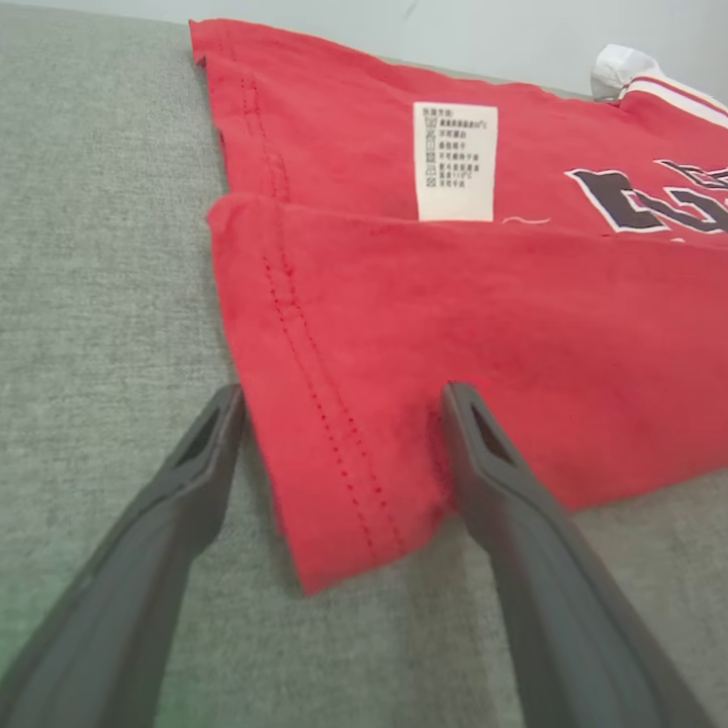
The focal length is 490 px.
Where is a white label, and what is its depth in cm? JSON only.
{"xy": [456, 127], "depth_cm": 14.7}
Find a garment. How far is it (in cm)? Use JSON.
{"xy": [681, 340], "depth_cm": 15.6}
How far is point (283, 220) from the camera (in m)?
0.141
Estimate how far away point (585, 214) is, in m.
0.199
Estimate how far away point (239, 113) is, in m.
0.184
